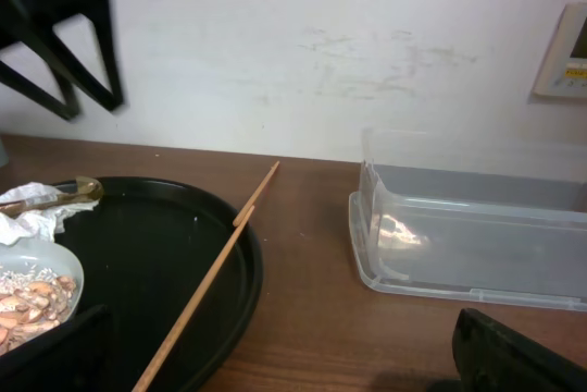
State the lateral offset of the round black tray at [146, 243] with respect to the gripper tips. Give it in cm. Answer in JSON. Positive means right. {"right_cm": -15.5}
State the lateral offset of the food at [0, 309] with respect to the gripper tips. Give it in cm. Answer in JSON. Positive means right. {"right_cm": -23.7}
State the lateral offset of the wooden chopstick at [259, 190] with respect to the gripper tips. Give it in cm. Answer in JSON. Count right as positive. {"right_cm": -3.8}
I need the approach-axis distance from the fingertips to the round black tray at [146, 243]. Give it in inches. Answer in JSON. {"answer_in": 10.3}
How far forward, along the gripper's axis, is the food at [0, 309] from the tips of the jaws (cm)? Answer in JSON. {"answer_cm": 15.1}
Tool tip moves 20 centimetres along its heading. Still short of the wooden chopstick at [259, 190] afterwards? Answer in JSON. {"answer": true}
